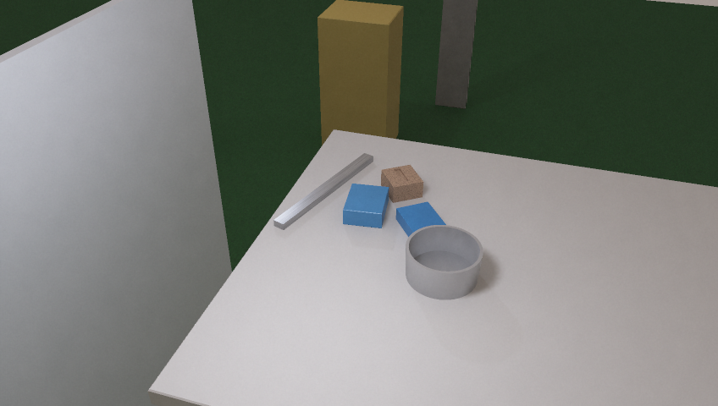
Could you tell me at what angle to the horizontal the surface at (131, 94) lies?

90°

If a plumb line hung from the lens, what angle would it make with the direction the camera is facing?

55°

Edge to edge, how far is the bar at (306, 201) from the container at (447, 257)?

8.7 inches

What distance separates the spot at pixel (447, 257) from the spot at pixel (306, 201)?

10.9 inches

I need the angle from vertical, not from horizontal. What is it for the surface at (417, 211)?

90°

